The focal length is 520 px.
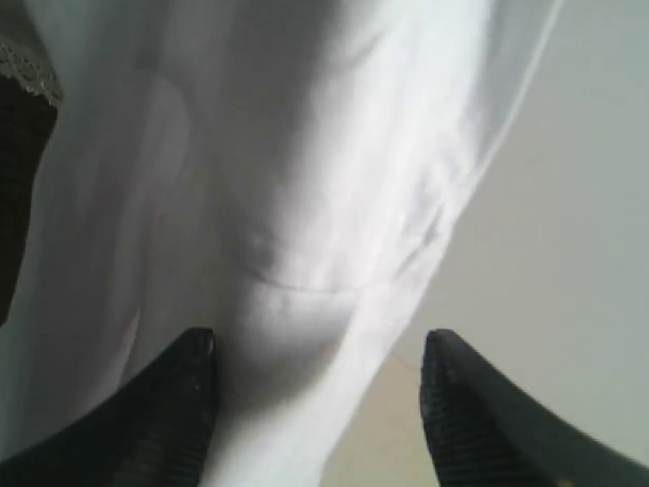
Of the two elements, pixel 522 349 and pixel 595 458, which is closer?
pixel 595 458

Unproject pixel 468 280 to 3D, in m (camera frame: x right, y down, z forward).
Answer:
(0.174, 0.044, 0.640)

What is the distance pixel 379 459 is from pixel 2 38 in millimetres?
519

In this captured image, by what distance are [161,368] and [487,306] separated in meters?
0.59

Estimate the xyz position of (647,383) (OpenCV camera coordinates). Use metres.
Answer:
(0.351, 0.152, 0.587)

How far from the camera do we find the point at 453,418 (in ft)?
0.33

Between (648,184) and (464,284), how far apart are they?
222 mm

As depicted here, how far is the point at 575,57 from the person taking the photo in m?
0.50

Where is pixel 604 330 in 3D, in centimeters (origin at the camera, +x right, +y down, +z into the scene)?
(30.6, 9.4, 58.7)

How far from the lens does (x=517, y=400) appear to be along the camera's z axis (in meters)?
0.09

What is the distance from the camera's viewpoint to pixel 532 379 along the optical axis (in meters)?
0.65

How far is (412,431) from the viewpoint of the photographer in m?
0.64

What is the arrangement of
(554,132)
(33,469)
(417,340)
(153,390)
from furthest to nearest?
(417,340) > (554,132) > (153,390) > (33,469)

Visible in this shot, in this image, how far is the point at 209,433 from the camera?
112 millimetres

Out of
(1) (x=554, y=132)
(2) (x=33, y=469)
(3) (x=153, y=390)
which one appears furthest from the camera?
(1) (x=554, y=132)

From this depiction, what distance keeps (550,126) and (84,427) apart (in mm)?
546

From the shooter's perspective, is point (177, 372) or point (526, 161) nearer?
point (177, 372)

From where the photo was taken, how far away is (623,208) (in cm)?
53.1

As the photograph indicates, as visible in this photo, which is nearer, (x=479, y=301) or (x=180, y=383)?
(x=180, y=383)

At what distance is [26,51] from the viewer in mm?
315

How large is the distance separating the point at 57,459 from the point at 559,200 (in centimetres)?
56.8

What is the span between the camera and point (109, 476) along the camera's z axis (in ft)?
0.21

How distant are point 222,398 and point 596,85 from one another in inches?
19.87
